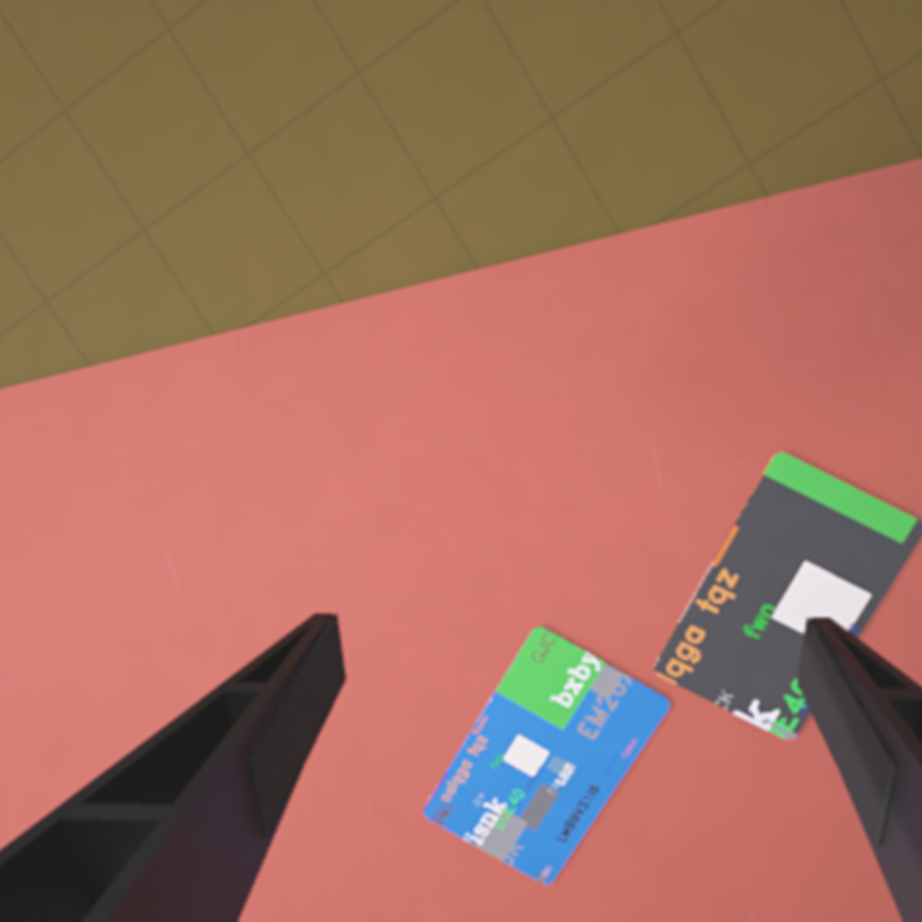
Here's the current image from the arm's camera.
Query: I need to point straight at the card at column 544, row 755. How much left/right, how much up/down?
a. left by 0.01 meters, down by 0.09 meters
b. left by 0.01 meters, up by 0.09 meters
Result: a. left by 0.01 meters, down by 0.09 meters
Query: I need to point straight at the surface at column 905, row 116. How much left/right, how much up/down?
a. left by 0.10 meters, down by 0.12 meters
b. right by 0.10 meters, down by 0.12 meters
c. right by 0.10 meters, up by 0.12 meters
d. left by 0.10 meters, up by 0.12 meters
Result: c. right by 0.10 meters, up by 0.12 meters
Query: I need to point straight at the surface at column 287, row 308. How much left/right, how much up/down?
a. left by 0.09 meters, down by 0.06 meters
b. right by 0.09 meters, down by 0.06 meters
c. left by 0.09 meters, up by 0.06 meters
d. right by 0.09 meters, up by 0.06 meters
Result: c. left by 0.09 meters, up by 0.06 meters
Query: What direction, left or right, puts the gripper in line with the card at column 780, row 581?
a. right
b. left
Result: a. right
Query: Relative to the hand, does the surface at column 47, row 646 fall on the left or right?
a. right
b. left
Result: b. left
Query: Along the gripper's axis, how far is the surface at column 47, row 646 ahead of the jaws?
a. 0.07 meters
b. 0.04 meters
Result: a. 0.07 meters
